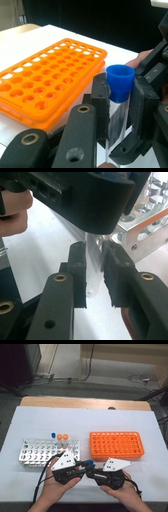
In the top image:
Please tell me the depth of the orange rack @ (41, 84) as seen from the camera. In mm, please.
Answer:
about 245 mm
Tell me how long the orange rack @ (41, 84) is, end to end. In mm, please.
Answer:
about 225 mm
